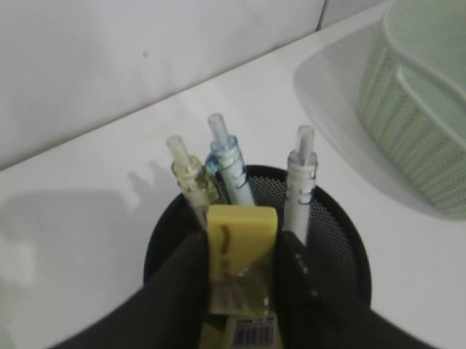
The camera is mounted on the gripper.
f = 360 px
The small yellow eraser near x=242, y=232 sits 4 in from the camera.
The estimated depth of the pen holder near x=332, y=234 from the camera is 6 in.
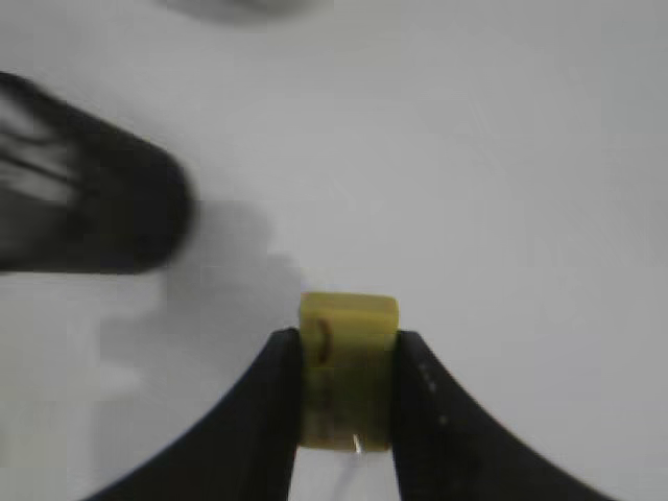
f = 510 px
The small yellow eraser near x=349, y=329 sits 4 in from the camera.
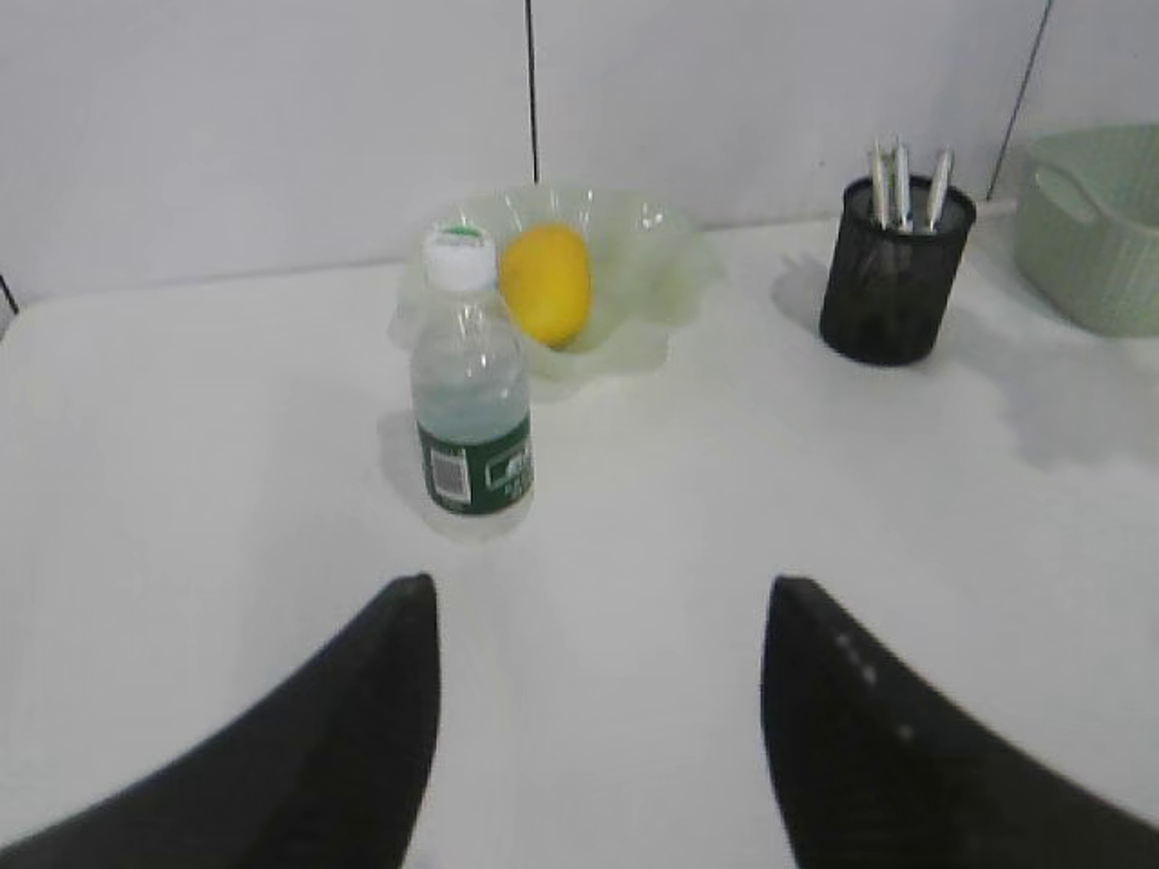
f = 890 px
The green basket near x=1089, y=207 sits 24 in from the camera.
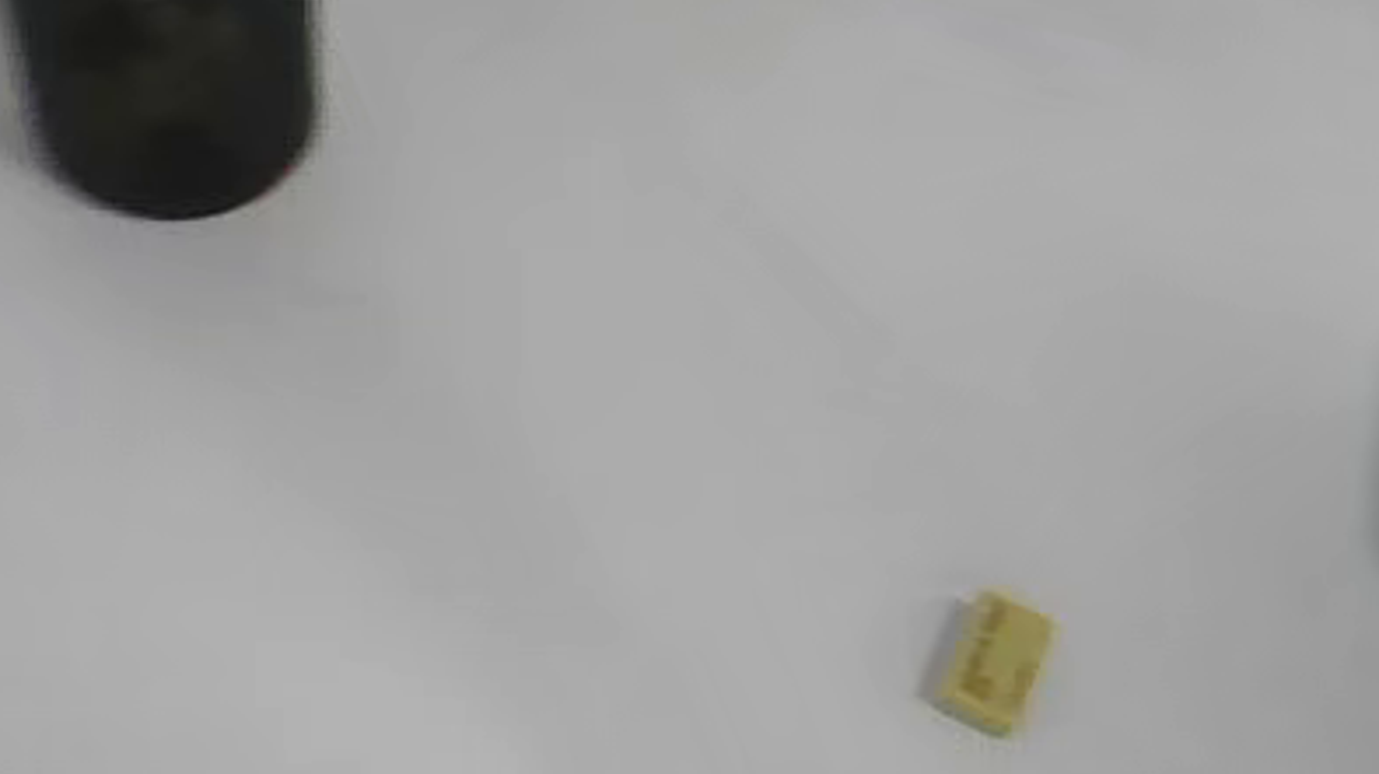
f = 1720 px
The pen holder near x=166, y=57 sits 17 in from the camera.
